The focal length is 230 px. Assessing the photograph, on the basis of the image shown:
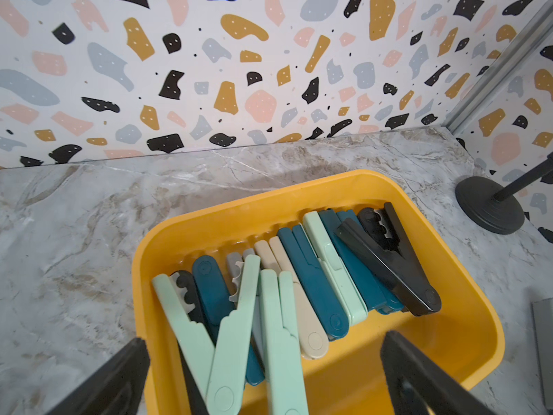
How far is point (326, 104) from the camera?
17.40 inches

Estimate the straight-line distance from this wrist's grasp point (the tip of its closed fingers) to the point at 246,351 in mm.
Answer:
138

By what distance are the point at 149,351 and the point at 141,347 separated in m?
0.123

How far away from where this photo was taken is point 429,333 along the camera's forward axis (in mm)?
302

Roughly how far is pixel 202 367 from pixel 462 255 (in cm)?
40.9

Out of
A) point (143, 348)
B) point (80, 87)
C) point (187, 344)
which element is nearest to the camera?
point (143, 348)

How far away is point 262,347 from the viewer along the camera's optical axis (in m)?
0.233

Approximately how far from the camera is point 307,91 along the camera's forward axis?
40.7cm

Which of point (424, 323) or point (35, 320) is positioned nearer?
point (35, 320)

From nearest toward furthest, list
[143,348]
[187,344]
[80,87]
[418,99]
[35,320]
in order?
1. [143,348]
2. [187,344]
3. [35,320]
4. [80,87]
5. [418,99]

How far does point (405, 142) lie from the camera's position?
0.511 meters

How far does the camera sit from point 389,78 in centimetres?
44.4

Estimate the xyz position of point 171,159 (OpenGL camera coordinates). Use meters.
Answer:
(-0.174, 0.073, -0.373)

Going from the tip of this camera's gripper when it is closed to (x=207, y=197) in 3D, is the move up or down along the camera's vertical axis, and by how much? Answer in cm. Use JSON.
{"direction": "up", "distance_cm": 6.7}

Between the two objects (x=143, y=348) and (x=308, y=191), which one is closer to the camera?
(x=143, y=348)

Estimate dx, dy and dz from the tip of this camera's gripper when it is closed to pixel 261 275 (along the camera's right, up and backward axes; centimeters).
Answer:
(-1.1, -1.6, -15.7)

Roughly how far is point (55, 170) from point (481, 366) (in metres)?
0.566

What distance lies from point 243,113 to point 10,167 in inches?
14.23

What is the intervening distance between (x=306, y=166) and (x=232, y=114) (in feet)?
0.498

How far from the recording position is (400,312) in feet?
1.020

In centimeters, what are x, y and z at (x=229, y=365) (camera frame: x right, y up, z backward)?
(-4.3, -13.2, -20.1)

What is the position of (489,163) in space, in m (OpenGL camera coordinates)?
(0.478, 0.091, -0.563)

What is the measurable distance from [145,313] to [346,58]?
0.426 m

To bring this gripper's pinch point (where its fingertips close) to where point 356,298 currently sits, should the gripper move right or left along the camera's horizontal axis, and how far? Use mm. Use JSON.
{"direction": "right", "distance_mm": 98}

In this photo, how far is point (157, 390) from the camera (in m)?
0.170

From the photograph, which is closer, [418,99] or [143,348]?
[143,348]

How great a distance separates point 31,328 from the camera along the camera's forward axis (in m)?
0.225
